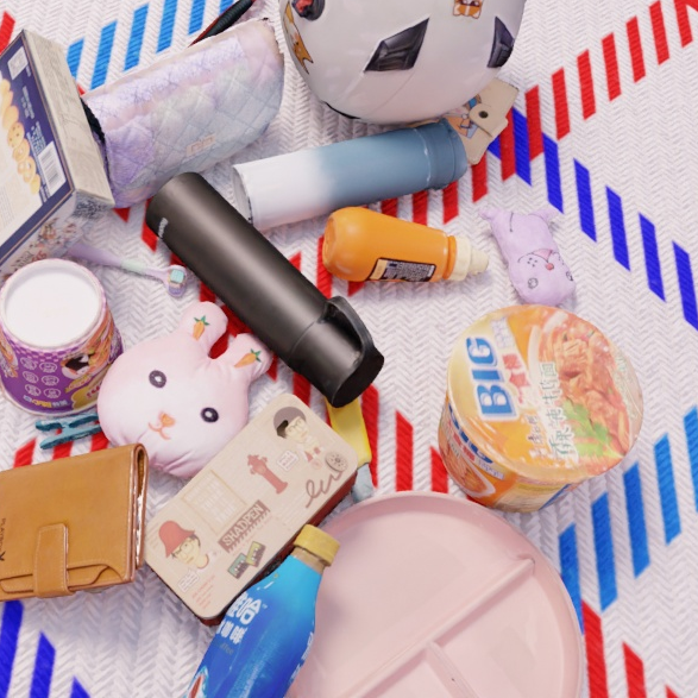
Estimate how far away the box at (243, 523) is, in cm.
83.7
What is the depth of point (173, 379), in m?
0.868
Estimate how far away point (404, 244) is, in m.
0.947
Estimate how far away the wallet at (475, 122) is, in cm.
109.2
